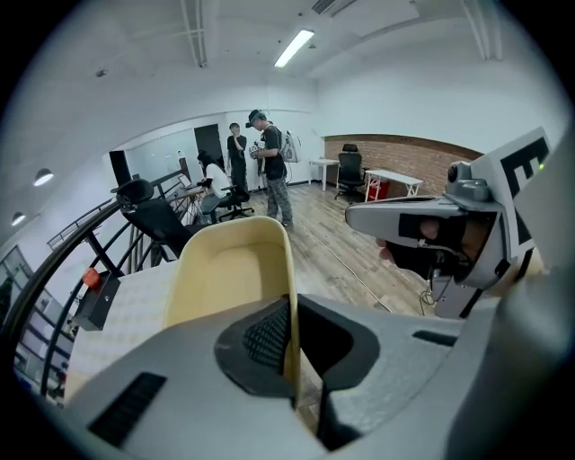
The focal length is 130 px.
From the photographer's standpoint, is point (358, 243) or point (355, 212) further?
point (358, 243)

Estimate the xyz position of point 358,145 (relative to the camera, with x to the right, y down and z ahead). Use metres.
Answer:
(1.575, -1.847, 2.608)

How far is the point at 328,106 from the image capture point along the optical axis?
9.096 ft

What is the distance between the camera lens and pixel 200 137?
381.7 cm

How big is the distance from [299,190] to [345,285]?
2.895 metres

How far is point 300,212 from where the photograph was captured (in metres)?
2.462

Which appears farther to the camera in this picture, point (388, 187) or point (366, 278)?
point (388, 187)

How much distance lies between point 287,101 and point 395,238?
430.5 cm

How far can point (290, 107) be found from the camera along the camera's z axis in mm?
2929

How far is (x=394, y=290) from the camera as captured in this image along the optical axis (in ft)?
3.319

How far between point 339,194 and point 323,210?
2.933ft

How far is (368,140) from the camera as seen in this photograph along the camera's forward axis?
7.629 feet

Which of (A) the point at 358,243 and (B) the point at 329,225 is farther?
(B) the point at 329,225

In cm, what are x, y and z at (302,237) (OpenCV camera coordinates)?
(17.7, 13.7, 182.3)

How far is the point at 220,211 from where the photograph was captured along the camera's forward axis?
262.4 centimetres

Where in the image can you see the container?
(233, 269)

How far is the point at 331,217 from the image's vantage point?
7.300 feet

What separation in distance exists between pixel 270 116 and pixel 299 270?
3.696 metres
